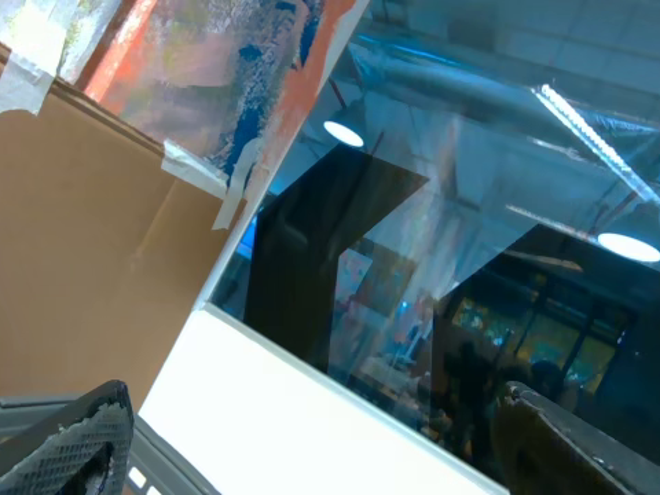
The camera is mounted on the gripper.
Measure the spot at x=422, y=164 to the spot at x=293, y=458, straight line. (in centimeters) ~60.3 centimeters.
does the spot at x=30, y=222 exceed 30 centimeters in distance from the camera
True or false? True.
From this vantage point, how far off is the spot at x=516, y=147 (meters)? ~0.818 meters.
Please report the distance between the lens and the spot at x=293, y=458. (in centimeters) ~81.8 centimeters.
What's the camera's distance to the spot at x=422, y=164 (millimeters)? ~867 millimeters.
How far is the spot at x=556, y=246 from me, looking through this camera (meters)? ~0.774 meters.
